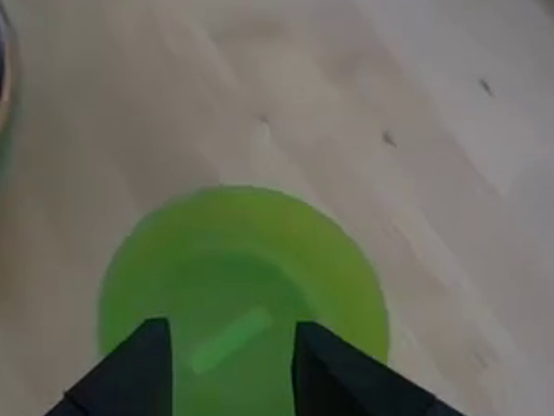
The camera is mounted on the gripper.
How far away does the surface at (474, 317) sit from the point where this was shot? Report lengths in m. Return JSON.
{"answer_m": 0.326}
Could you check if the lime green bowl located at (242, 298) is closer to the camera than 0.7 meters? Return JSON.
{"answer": true}
